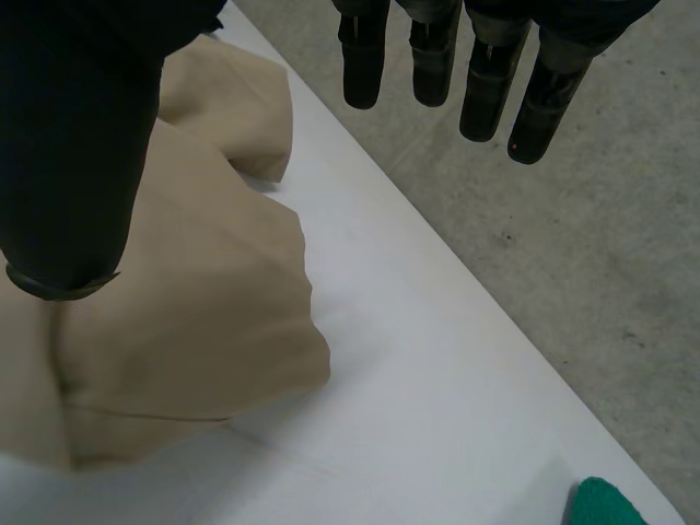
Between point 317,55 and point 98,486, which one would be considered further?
point 317,55

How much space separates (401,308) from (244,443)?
237mm

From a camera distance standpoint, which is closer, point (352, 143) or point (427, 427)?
point (427, 427)

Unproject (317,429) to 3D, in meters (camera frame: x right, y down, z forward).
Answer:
(-0.017, 0.104, 0.262)

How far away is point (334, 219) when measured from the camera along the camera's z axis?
1.529 feet

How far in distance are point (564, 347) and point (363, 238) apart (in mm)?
351

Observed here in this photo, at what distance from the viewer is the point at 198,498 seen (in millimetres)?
193

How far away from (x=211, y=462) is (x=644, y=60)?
0.63 metres

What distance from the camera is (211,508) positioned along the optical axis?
0.634 feet

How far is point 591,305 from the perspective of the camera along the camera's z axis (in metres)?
0.58

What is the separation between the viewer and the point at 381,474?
10.63 inches

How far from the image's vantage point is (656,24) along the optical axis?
511 mm

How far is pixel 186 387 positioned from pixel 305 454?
0.256 feet

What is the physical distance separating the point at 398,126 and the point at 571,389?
473mm

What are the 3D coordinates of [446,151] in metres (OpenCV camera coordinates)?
(0.155, -0.165, 0.662)

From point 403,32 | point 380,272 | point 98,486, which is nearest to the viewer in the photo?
point 98,486

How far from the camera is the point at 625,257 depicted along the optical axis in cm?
55.7

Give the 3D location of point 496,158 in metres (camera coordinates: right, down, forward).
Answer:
(0.218, -0.147, 0.626)

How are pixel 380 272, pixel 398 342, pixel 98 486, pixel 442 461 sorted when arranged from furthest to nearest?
pixel 380 272 > pixel 398 342 > pixel 442 461 > pixel 98 486

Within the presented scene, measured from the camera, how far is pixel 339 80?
2.433 ft

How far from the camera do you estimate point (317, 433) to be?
259mm

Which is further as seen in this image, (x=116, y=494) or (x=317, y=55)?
(x=317, y=55)
